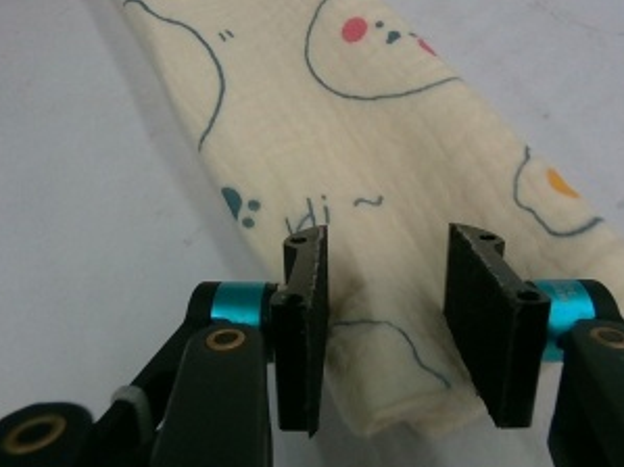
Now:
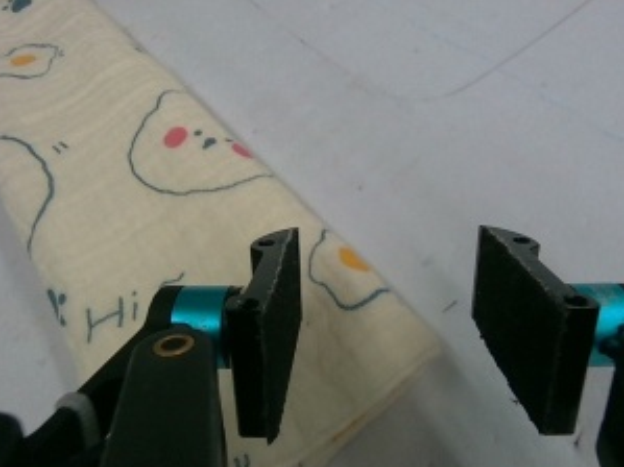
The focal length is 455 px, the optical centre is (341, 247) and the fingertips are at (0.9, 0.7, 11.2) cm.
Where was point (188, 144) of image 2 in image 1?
[370, 39]
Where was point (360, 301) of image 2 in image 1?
[575, 228]
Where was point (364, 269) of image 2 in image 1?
[574, 196]
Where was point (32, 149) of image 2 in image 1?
[199, 35]
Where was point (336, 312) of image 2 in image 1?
[547, 238]
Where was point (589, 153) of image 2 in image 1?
out of view
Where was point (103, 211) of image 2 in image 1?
[282, 110]
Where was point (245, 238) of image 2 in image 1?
[442, 153]
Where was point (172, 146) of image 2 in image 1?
[351, 41]
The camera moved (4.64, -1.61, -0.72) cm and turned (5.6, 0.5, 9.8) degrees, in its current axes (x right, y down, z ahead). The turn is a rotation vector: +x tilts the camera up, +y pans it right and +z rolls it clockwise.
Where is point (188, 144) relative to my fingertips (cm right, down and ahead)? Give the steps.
In image 1: (370, 39)
Lens distortion: small
With the camera's turn undone = (370, 39) rotated by (-5.6, -0.5, -9.8) degrees = (334, 89)
Shift in x = 334 − 188 = 146 px
Pixels from centre = 334 − 341 = -7 px
Depth = (focal length × move right − pixels from centre × move ahead) / shift = (455 × 4.64 − (-7) × (-0.72)) / 146 = (2111.2 − 5.04) / 146 = 2106.16 / 146 = 14.4 cm
Right of the camera = (x − centre x) × depth / focal length = (188 − 341) × 14.4 / 455 = -4.8 cm
Down from the camera = (y − centre y) × depth / focal length = (144 − 247) × 14.4 / 455 = -3.3 cm
Offset = (right, down, depth) − fingertips = (-4.8, -3.3, 14.4) − (0.9, 0.7, 11.2) = (-5.7, -4.0, 3.2) cm
Between the fingers? no
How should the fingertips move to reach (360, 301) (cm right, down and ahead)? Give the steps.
In image 1: (575, 228)
Lens distortion: small
With the camera's turn undone = (575, 228) rotated by (-5.6, -0.5, -9.8) degrees = (566, 233)
Shift in x = 566 − 360 = 206 px
Pixels from centre = 566 − 341 = 225 px
Depth = (focal length × move right − pixels from centre × move ahead) / shift = (455 × 4.64 − 225 × (-0.72)) / 206 = (2111.2 − (-162)) / 206 = 2273.2 / 206 = 11.0 cm
Right of the camera = (x − centre x) × depth / focal length = (360 − 341) × 11.0 / 455 = 0.5 cm
Down from the camera = (y − centre y) × depth / focal length = (301 − 247) × 11.0 / 455 = 1.3 cm
Offset = (right, down, depth) − fingertips = (0.5, 1.3, 11.0) − (0.9, 0.7, 11.2) = (-0.4, 0.6, -0.2) cm
Between the fingers? yes
